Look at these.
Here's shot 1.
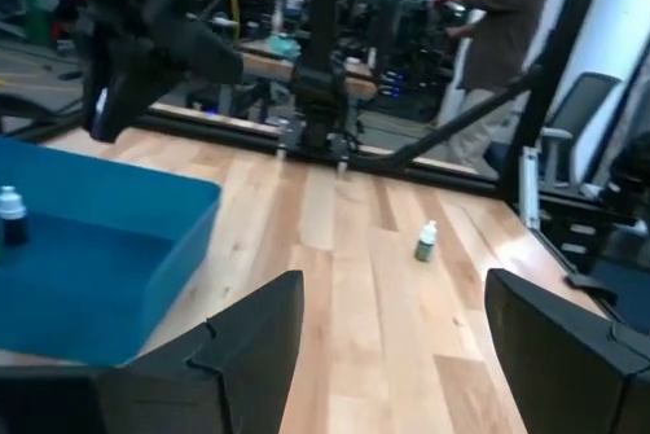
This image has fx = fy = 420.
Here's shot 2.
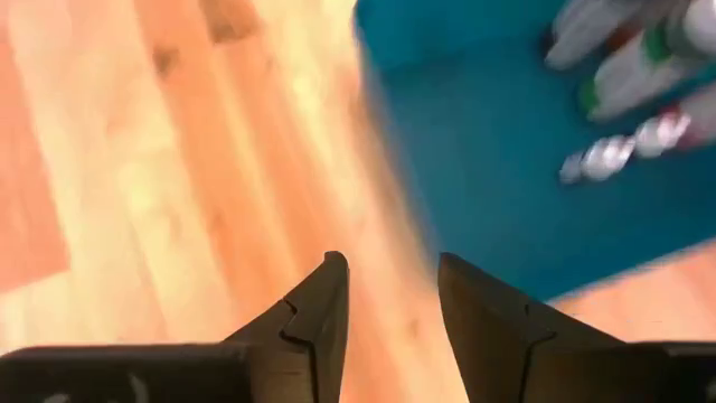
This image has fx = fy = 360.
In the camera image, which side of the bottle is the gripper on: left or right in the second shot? left
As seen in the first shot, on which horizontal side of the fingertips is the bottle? right
